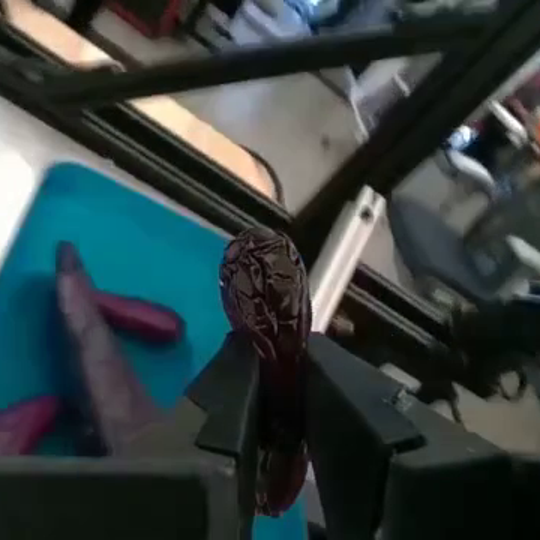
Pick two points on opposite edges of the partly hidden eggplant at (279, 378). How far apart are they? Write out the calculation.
Real span ≈ 5.6 cm
Edge pixels: (254, 227), (298, 492)
Apparent span = √((298 − 254)² + (492 − 227)²) = 269 px
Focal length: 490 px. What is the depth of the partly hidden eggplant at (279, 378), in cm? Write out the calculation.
Depth = focal length × real span / apparent span = 490 × 5.6 / 269 = 10.2 cm
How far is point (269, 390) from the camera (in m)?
0.095
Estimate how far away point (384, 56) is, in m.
0.310
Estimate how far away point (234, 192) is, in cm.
40.6
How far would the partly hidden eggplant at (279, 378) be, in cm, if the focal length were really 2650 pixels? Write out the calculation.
Depth = focal length × real span / apparent span = 2650 × 5.6 / 269 = 55.2 cm
